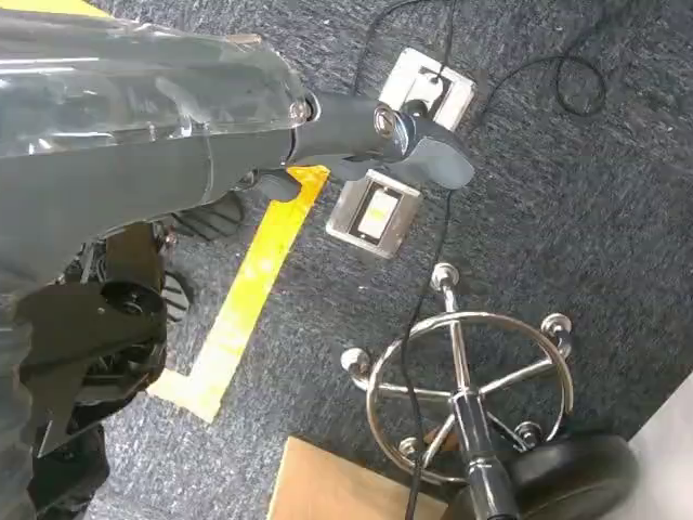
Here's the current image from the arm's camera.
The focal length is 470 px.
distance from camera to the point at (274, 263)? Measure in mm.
768

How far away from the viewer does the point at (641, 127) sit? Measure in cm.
67.4

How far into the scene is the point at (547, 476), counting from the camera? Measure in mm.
644

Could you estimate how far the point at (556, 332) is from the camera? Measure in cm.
76.3

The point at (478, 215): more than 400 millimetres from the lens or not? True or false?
true

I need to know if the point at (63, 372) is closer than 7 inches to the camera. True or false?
false

